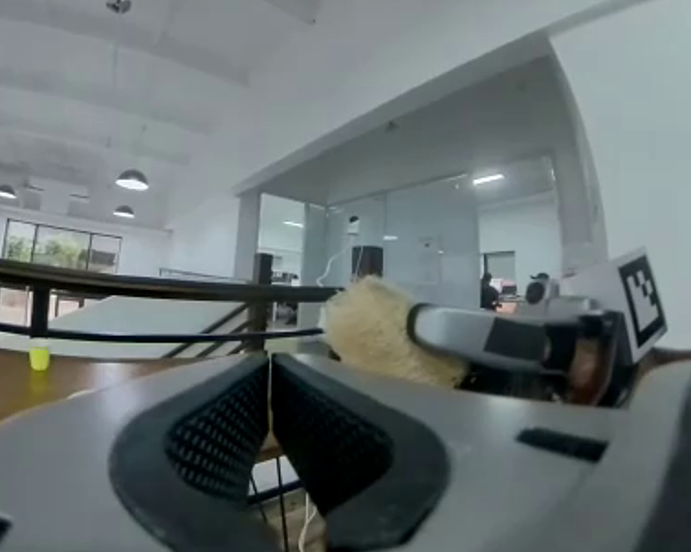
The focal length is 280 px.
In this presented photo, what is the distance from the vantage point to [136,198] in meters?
4.124

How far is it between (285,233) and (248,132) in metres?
1.799

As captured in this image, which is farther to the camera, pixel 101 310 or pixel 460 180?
pixel 460 180

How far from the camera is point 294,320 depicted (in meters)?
4.566

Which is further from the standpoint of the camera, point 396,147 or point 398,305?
point 396,147

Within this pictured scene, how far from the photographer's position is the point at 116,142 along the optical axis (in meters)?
3.281

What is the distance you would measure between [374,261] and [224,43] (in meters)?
2.934

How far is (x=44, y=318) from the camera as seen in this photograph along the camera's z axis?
600mm

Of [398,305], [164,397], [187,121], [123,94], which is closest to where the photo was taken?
[164,397]

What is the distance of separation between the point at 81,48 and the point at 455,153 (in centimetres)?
485.1

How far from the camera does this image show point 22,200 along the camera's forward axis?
297.5 centimetres

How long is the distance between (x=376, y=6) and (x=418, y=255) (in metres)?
2.804

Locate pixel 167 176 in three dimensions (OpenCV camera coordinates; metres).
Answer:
(-3.351, -1.836, 4.328)

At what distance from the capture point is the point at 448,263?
135.15 inches

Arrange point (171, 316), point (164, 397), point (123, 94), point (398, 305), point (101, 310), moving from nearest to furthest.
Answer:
point (164, 397) → point (398, 305) → point (101, 310) → point (171, 316) → point (123, 94)

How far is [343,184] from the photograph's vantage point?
4.287 meters

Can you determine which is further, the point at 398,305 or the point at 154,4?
the point at 154,4

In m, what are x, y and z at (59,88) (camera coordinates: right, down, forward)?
(-3.829, -2.481, 1.923)

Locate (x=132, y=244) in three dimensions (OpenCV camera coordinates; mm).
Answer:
(-4004, -455, 4276)

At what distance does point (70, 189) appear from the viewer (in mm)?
3557

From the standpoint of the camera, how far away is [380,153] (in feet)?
11.657

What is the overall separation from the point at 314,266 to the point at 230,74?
10.448 feet

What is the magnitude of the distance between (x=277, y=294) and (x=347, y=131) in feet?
4.715
